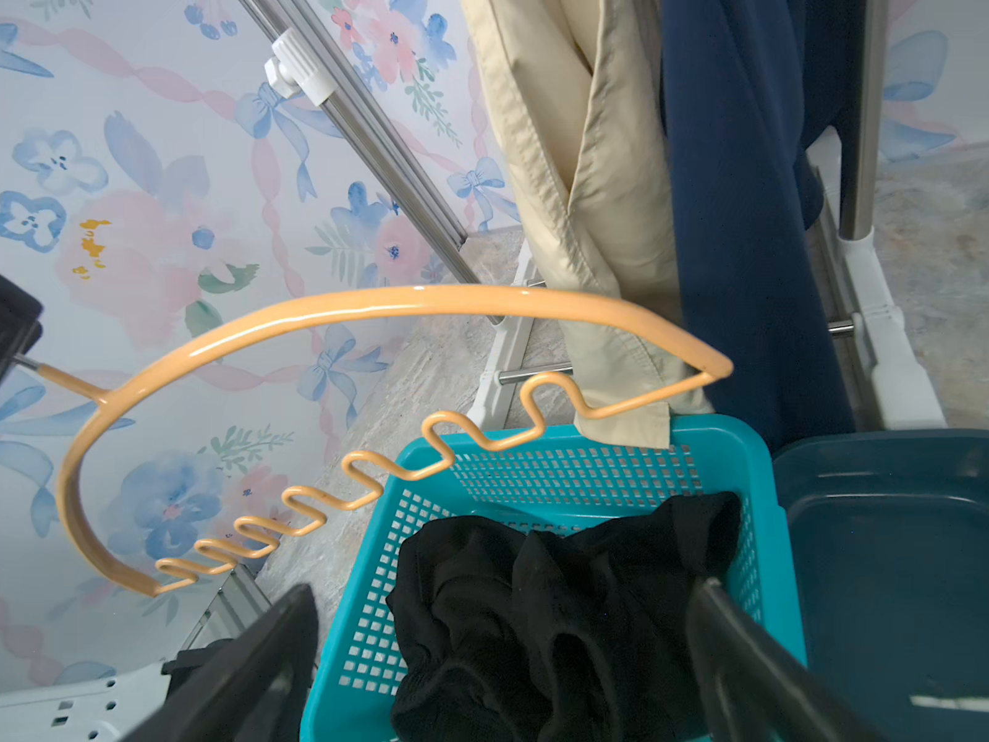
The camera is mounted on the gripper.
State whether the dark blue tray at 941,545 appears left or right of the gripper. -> Right.
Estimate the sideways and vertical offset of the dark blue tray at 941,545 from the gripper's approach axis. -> Right 0.286 meters, down 0.134 meters.
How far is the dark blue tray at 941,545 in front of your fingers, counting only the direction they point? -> 0.140 meters.
